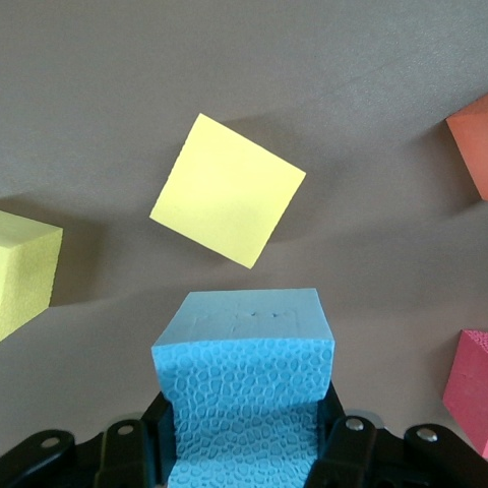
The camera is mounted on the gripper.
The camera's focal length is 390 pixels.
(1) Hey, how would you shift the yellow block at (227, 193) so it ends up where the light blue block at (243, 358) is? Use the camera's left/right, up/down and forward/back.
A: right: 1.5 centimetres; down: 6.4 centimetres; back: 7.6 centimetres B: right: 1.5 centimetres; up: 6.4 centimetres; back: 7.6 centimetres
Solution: A
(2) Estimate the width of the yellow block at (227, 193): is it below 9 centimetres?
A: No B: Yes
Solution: B
